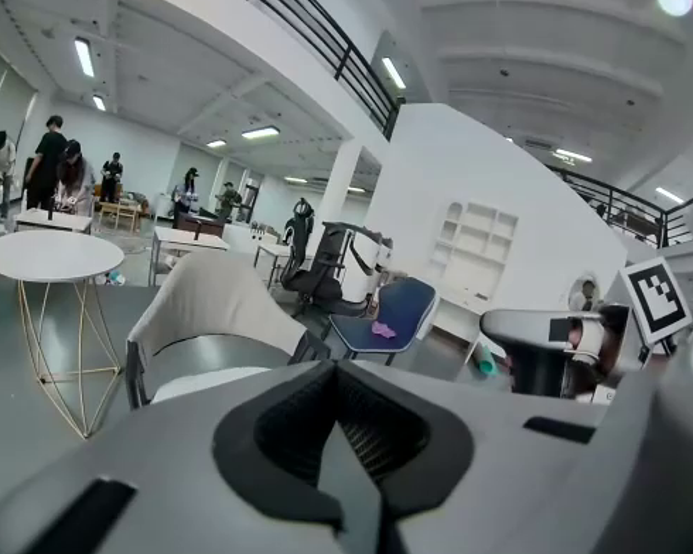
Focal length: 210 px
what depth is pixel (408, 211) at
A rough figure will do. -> approximately 3.2 metres
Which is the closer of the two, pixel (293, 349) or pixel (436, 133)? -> pixel (293, 349)
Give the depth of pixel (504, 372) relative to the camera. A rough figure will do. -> approximately 2.3 metres
